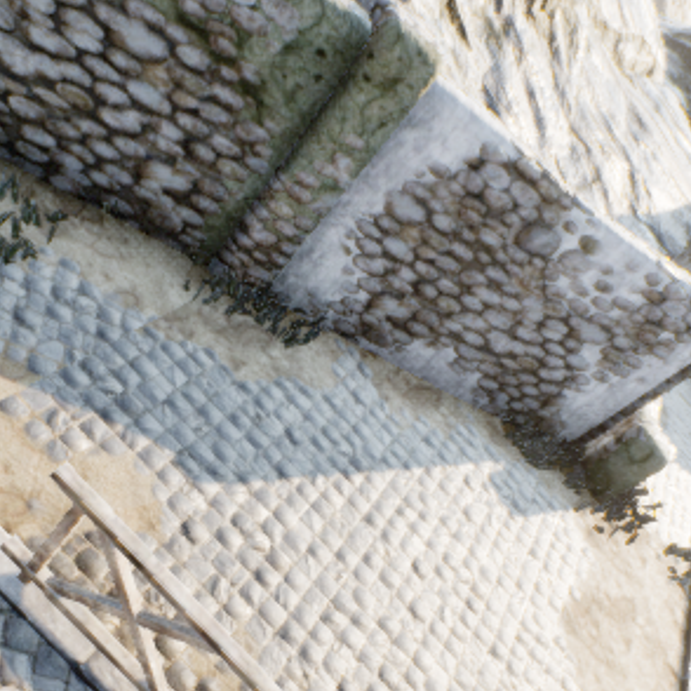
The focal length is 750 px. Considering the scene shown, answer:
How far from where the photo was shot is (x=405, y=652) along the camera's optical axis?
23.1ft

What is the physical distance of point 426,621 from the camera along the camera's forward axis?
7.53 m

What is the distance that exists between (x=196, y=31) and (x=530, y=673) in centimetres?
730

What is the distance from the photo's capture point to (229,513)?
22.2 ft

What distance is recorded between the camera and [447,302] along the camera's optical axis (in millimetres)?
9752

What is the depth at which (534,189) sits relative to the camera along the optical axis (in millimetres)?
8823

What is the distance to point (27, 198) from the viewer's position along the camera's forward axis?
7524mm

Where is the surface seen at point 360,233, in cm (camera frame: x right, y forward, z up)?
(13, 897, 117)

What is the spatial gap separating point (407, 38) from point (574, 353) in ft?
15.9

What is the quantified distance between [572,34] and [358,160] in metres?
9.37

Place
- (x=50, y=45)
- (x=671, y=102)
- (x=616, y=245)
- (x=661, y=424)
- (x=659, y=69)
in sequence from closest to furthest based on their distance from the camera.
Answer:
(x=50, y=45) < (x=616, y=245) < (x=661, y=424) < (x=671, y=102) < (x=659, y=69)

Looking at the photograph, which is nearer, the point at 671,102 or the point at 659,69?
the point at 671,102

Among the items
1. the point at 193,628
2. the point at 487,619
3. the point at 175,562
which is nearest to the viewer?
the point at 193,628

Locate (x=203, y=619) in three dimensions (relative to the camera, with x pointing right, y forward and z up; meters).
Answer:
(-0.89, 4.39, -1.70)

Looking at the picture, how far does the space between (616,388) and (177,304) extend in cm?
638

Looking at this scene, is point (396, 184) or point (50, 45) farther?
point (396, 184)

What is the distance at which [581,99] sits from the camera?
15.7 metres

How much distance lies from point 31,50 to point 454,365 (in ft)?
20.1

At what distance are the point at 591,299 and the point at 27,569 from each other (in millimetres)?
7542

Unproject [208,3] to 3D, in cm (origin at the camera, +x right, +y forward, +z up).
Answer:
(-125, 727, 290)

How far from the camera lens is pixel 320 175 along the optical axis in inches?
326

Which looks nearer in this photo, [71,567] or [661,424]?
[71,567]

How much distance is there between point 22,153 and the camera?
797 centimetres
